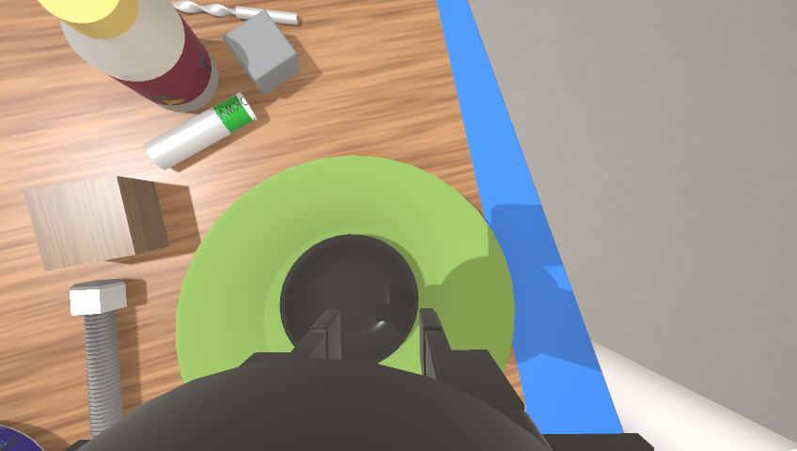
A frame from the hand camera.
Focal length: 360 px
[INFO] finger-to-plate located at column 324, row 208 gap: 0.106 meters
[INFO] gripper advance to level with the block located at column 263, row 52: 0.047 meters
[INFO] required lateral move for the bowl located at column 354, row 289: left
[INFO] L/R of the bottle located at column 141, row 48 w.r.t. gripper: left
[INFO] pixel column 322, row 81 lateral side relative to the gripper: left
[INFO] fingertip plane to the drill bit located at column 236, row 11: 0.065 meters
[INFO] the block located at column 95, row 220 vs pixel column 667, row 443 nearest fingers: the block located at column 95, row 220
